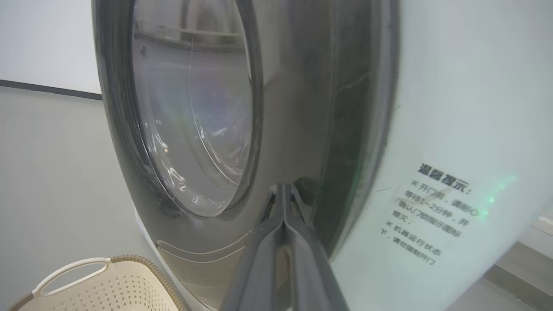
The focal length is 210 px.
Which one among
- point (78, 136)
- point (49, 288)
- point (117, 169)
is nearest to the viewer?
point (49, 288)

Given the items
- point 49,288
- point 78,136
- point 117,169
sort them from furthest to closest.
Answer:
point 78,136, point 117,169, point 49,288

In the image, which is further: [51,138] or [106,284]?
[51,138]

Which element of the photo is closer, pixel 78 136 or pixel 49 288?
pixel 49 288

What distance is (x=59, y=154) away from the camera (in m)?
0.764

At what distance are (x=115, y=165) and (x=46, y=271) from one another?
0.422m

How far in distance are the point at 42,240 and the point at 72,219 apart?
79 mm

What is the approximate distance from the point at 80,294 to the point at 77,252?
0.667ft

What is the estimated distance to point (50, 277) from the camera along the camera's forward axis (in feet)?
1.012

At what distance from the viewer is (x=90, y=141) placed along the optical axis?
0.880 metres

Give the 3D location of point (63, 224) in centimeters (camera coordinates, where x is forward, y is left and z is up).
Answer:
(53.9, 56.4, -18.8)

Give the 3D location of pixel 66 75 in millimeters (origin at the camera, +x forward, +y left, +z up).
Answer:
(1098, 1132, 423)

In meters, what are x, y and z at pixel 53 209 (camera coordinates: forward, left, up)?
(0.566, 0.624, -0.157)

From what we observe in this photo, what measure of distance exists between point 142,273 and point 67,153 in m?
0.738

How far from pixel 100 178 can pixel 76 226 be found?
210 mm

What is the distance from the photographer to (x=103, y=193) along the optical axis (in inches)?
25.83

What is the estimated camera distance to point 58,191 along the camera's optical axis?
623mm

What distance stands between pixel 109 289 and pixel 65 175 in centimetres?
56.3

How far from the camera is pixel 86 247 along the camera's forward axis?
50.0 centimetres

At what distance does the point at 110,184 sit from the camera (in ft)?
2.284

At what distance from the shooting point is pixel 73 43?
1033 millimetres

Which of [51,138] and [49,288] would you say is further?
[51,138]

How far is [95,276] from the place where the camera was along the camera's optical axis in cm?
35.1
